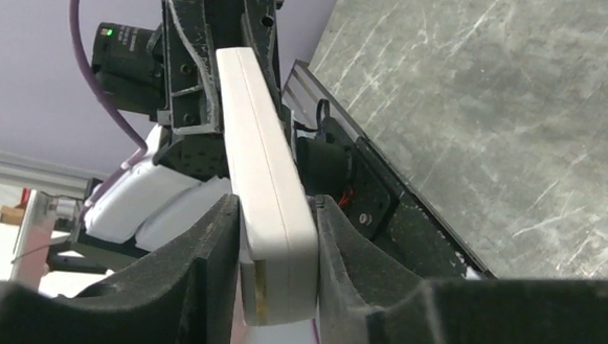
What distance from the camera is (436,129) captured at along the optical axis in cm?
40.9

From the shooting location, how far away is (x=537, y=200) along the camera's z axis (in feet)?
1.003

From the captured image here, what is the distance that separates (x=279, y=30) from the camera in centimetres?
70.9

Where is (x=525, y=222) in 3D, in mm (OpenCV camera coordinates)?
(149, 33, 310)

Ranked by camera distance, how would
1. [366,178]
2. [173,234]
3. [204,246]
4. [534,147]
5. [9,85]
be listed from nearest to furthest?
[204,246], [534,147], [366,178], [173,234], [9,85]

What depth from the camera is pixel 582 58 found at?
0.972 feet

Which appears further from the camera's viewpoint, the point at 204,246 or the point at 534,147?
the point at 534,147

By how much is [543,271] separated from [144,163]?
1.157ft

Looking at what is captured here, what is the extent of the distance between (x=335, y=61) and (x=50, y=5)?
40.3 cm

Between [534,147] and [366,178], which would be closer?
[534,147]

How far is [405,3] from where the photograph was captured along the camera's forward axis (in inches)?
19.58

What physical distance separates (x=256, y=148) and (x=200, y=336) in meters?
0.076

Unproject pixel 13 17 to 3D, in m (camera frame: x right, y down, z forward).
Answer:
(-0.402, -0.214, 0.601)

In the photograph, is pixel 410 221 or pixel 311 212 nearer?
pixel 311 212

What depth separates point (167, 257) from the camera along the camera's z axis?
0.091 meters

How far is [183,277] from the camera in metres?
0.078

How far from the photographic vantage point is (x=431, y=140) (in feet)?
1.356

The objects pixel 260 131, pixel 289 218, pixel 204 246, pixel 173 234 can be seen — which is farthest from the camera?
pixel 173 234

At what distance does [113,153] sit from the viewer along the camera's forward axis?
74.0cm

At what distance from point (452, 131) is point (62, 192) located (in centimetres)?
63.6

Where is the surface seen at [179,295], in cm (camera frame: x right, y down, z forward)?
(-1.9, 1.9, 6.9)

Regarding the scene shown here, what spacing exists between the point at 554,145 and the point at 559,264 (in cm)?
7.6

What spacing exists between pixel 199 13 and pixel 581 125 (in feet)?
0.807
